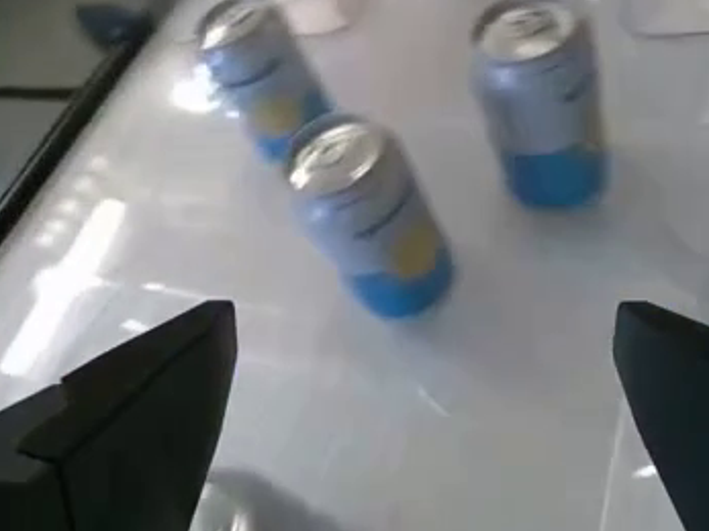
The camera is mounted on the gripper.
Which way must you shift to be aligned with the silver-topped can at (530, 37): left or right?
Right

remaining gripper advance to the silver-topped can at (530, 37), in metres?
0.244 meters

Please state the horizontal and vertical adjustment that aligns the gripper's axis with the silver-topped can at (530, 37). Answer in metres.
0.066 meters right, 0.027 meters up

